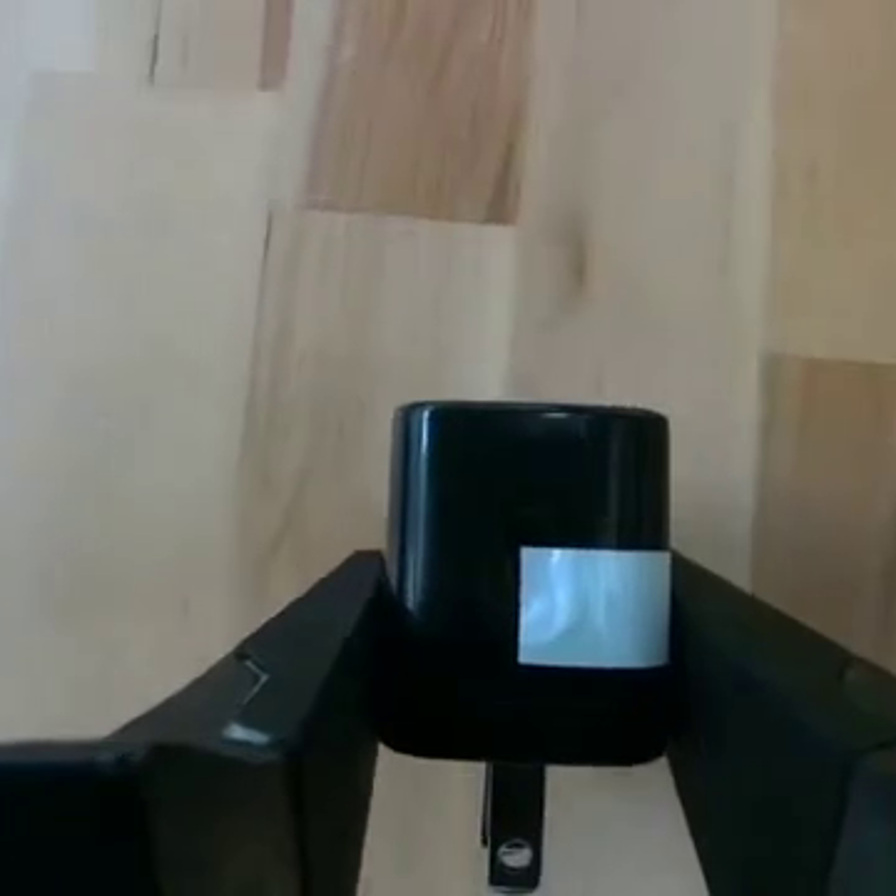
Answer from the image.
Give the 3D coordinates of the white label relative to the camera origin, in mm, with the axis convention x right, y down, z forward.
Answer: (15, 15, 87)
